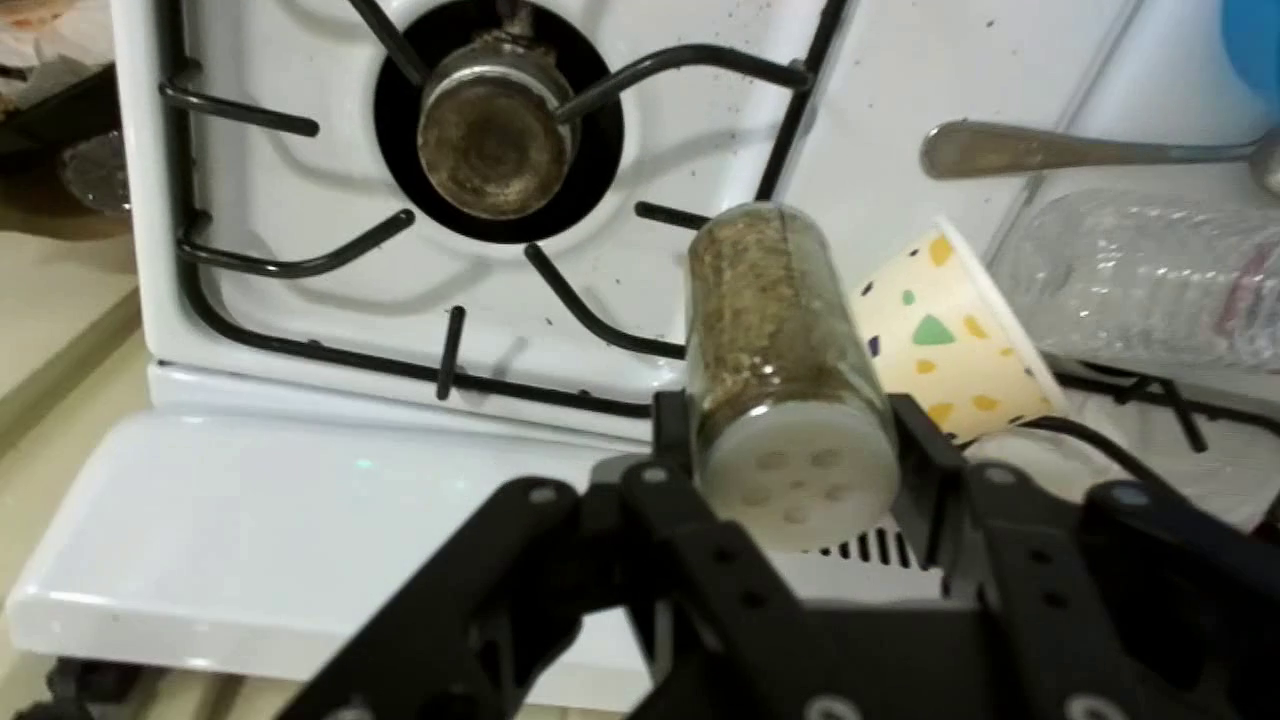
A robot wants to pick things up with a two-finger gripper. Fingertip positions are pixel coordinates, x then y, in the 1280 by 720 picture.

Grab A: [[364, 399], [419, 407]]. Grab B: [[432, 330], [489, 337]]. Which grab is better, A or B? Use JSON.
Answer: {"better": "B", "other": "misses"}

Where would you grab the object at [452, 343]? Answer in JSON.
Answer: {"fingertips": [[430, 324], [492, 336]]}

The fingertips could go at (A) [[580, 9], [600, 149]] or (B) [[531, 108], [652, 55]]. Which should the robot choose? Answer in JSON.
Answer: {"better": "A", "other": "finger_hits_object"}

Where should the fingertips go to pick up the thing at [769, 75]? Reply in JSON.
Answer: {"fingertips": [[671, 1], [678, 88]]}

